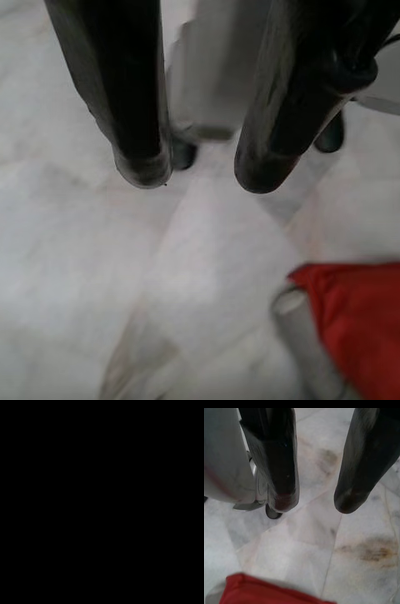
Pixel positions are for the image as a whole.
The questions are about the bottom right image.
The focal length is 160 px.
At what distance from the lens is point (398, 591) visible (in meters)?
0.587

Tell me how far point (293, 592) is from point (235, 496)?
16.52 inches

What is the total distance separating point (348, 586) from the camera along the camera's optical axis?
582 millimetres

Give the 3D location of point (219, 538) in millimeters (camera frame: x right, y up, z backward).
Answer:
(-300, -118, -583)

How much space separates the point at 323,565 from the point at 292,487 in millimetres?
570

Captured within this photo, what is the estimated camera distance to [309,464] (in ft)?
2.105

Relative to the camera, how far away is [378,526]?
0.624 m

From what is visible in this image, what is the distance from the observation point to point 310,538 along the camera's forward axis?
60.1cm

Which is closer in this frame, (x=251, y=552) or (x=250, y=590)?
(x=250, y=590)

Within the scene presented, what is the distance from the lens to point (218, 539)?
583 mm

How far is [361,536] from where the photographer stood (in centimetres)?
61.5

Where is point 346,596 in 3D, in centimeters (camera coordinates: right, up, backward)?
(16.2, -32.7, -57.6)

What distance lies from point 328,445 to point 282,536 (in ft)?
1.335

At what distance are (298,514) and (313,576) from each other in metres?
0.232

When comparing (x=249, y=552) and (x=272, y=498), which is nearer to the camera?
(x=272, y=498)

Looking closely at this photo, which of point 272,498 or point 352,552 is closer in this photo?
point 272,498

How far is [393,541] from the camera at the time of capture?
0.618m

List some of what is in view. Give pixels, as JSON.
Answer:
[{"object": "pillow", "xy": [265, 592]}]
